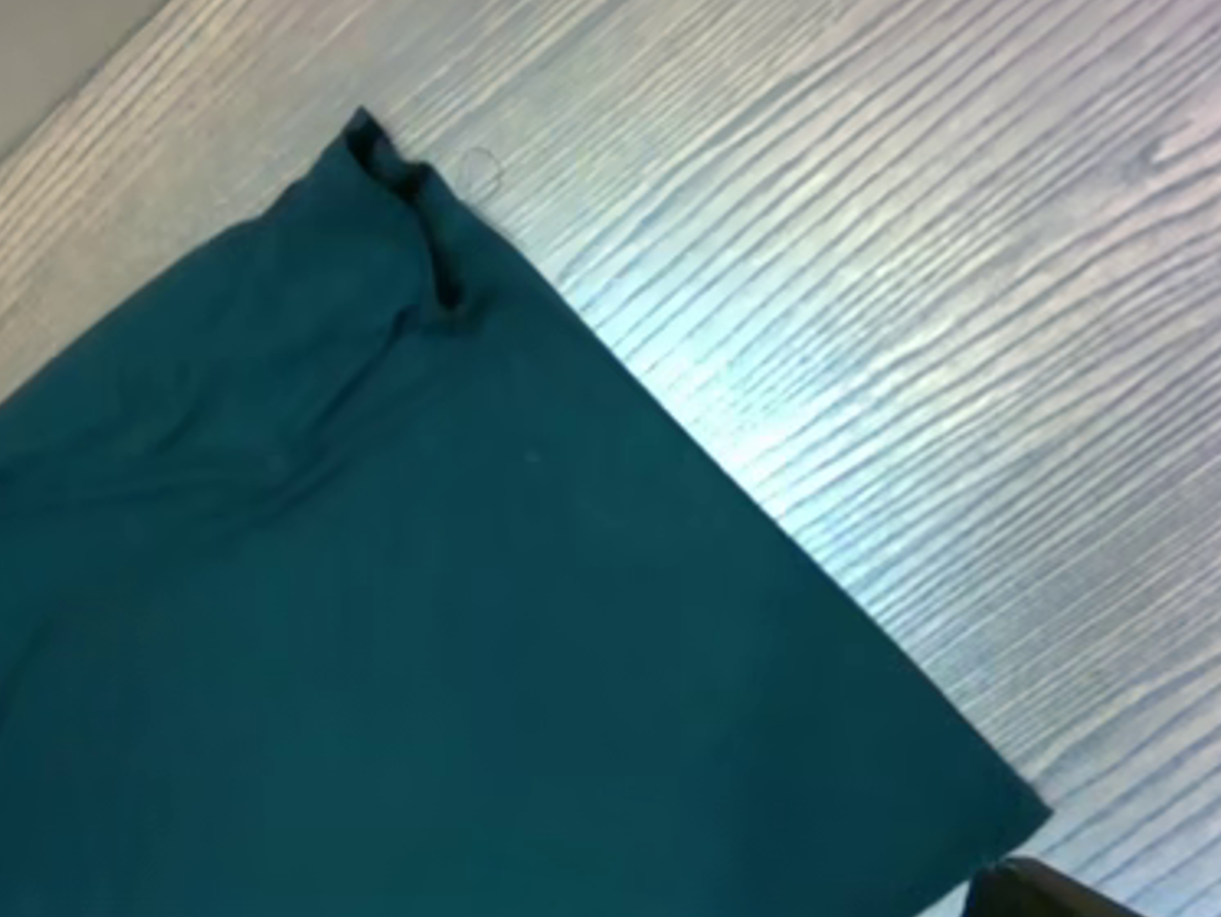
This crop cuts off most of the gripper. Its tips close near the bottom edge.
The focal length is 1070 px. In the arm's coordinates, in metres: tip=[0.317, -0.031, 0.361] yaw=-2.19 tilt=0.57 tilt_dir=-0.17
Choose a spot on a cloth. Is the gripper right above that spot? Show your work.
Cloth: at (417, 758)
Spot straight below the gripper: (700, 671)
Offset right in the image ≈ -0.127 m
Offset up in the image ≈ -0.042 m
Image right, in the arm's axes = (cos(yaw), sin(yaw)) = (cos(-2.19), sin(-2.19)) = (-0.580, -0.814)
Image up, in the arm's axes = (-sin(yaw), cos(yaw)) = (0.814, -0.580)
Move = offset right × image right + offset up × image up = -0.127 × (-0.580, -0.814) + (-0.042) × (0.814, -0.580) = (0.039, 0.128) m
Target = tip + move = (0.317, -0.031) + (0.039, 0.128) = (0.356, 0.097) m
Distance to move = √(0.039² + 0.128²) = 0.134 m
Lined up (within 0.02 m)? 0.134 ≥ 0.02, so no
